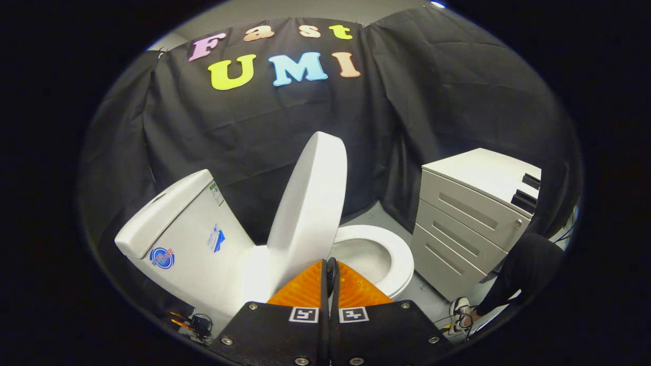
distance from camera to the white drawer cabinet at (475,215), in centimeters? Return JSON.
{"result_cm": 30.3}

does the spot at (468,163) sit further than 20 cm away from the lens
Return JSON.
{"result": true}

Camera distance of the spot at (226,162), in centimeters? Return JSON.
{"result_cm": 87.0}

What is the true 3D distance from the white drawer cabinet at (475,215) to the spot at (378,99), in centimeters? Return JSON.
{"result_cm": 109.5}

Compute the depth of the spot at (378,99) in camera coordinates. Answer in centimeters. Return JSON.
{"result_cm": 106.4}

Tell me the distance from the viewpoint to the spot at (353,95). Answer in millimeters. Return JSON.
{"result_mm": 1043}

